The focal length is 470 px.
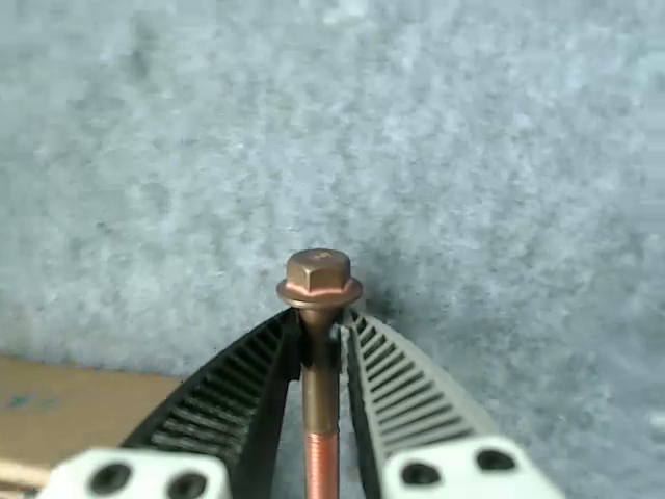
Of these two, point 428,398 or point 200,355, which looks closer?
point 428,398

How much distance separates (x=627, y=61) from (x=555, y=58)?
0.050ft

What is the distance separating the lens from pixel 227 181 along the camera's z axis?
0.432 ft

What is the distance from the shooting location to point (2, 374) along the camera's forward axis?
151 mm

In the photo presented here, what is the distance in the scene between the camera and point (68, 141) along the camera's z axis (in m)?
0.139

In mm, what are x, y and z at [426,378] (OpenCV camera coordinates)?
(19, 26, 96)

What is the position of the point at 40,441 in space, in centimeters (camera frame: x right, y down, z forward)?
(-7.2, 4.7, 11.5)

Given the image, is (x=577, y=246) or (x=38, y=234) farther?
(x=38, y=234)

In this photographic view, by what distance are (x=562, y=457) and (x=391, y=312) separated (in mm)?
62

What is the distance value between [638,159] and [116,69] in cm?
13.6

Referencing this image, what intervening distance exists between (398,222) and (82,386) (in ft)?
0.352

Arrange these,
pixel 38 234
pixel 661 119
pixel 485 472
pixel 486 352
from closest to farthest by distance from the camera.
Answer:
pixel 485 472 < pixel 661 119 < pixel 486 352 < pixel 38 234

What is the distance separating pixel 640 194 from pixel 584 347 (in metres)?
0.041

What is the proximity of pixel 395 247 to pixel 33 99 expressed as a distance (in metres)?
0.114

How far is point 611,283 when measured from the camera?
0.117 m

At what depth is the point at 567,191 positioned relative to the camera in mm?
114

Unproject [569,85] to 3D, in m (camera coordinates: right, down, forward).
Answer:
(0.055, -0.038, 0.109)

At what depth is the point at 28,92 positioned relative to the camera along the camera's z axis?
0.452 feet

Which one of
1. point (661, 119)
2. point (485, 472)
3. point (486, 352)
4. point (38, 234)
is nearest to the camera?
point (485, 472)

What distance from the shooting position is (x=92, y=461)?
0.246 feet

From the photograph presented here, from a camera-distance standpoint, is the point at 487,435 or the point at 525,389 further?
the point at 525,389

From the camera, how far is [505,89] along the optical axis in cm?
11.2

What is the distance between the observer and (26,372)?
153 mm
